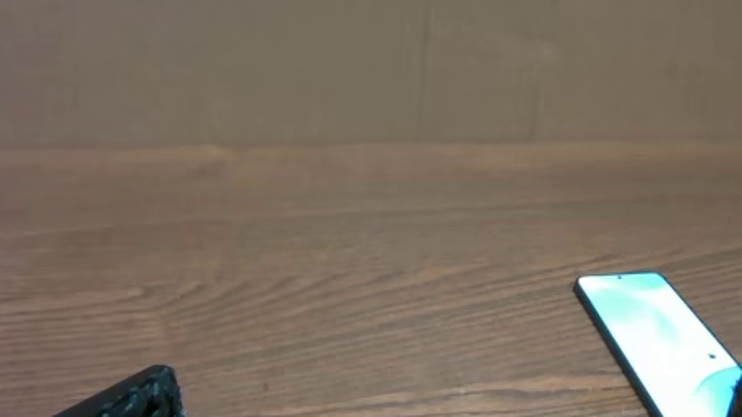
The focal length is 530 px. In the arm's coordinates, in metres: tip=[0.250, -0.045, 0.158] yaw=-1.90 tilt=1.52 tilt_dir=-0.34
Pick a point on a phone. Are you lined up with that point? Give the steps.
Phone: pixel (684, 370)
Going straight down, the gripper lands: below the image
Error right in the image ≈ 0.170 m
Error up in the image ≈ 0.171 m
Image right, in the arm's axes = (cos(yaw), sin(yaw)) = (cos(-1.90), sin(-1.90)) = (-0.323, -0.946)
Image up, in the arm's axes = (-sin(yaw), cos(yaw)) = (0.946, -0.323)
Move = error right × image right + error up × image up = 0.170 × (-0.323, -0.946) + 0.171 × (0.946, -0.323) = (0.107, -0.216) m
Target = tip + move = (0.250, -0.045) + (0.107, -0.216) = (0.357, -0.261) m
Length of the move = √(0.107² + (-0.216)²) = 0.241 m
Lined up (within 0.02 m)? 0.241 ≥ 0.02, so no
